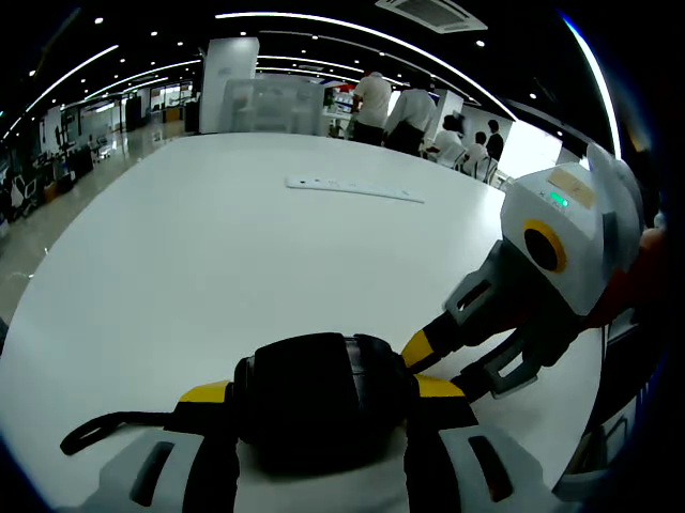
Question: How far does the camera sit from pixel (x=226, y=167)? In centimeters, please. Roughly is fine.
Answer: 41

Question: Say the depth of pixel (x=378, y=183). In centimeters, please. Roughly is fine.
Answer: 47

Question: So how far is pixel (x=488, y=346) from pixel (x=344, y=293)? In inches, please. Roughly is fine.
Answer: 7

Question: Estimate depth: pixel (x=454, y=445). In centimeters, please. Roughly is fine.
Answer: 5

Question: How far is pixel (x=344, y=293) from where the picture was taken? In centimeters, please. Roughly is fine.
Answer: 22

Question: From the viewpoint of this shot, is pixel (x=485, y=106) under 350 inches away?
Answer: yes

